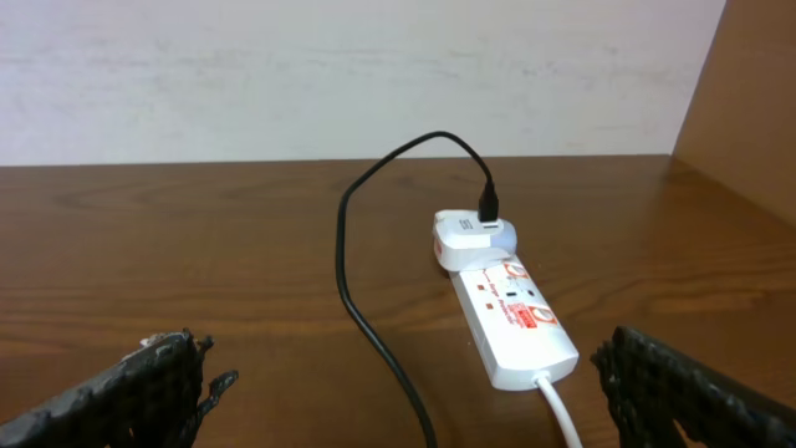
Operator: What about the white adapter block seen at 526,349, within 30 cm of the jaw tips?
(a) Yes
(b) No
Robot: (a)
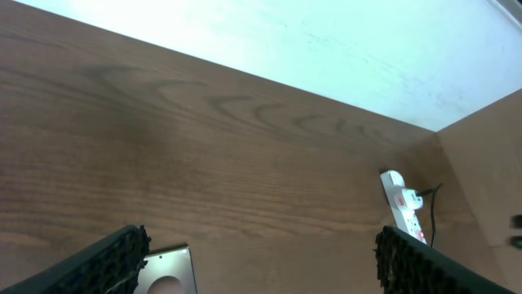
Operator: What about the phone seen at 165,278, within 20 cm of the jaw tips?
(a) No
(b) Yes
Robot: (a)
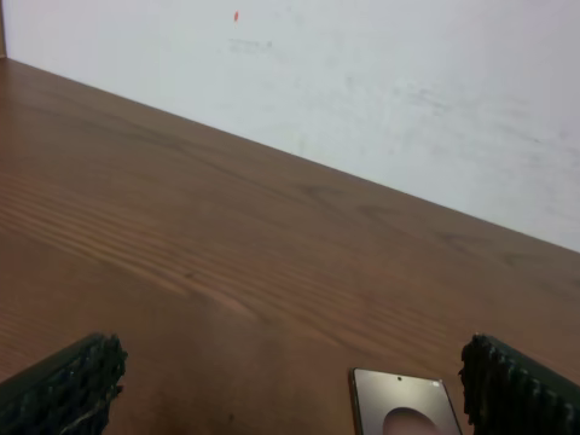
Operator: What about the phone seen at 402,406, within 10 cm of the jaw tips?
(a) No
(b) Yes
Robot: (a)
